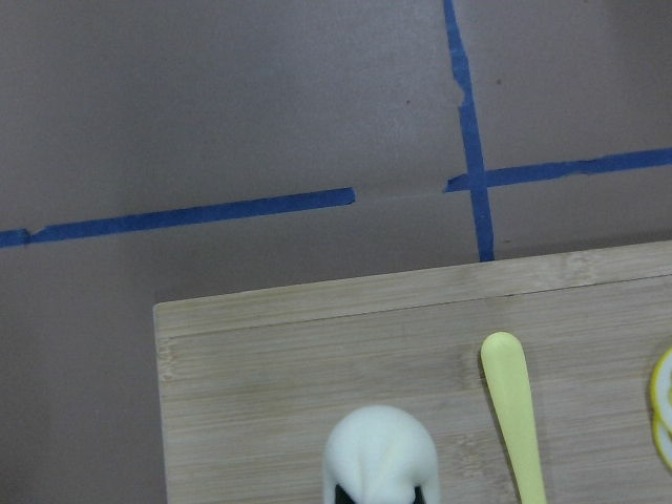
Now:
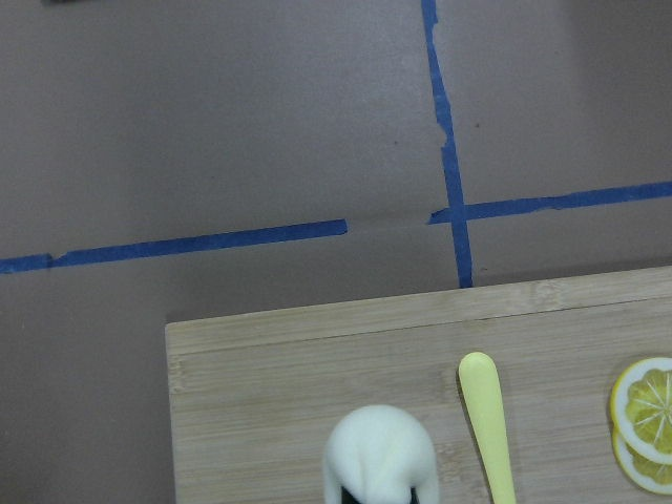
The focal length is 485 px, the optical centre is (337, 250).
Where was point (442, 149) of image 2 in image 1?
[459, 109]
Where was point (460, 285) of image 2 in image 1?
[480, 258]
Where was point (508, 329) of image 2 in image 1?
[536, 306]
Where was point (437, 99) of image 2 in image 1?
[453, 53]
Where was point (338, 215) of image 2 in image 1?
[344, 183]
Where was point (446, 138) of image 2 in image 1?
[464, 96]
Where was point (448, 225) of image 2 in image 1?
[467, 192]
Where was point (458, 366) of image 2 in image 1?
[480, 349]
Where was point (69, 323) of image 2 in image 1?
[49, 305]
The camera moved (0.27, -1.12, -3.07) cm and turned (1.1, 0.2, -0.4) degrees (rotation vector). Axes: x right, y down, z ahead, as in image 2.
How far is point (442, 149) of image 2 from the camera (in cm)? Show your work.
Same point in image 1: (459, 109)
Lens distortion: small
With the camera's turn undone = (459, 109) rotated by (-1.1, -0.2, 0.4) degrees = (457, 120)
Parallax in y = 120 − 149 = -29 px
Pixels from centre = 120 − 250 = -130 px
Depth = (focal length × move down − pixels from centre × move ahead) / parallax = (485 × (-1.12) − (-130) × (-3.07)) / (-29) = (-543.2 − 399.1) / (-29) = -942.3 / (-29) = 32.5 cm
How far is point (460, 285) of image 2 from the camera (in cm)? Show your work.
Same point in image 1: (480, 258)
Lens distortion: small
With the camera's turn undone = (480, 258) rotated by (-1.1, -0.2, 0.4) degrees = (478, 268)
Parallax in x = 478 − 460 = 18 px
Pixels from centre = 478 − 337 = 141 px
Depth = (focal length × move right − pixels from centre × move ahead) / parallax = (485 × 0.27 − 141 × (-3.07)) / 18 = (130.95 − (-432.87)) / 18 = 563.82 / 18 = 31.3 cm
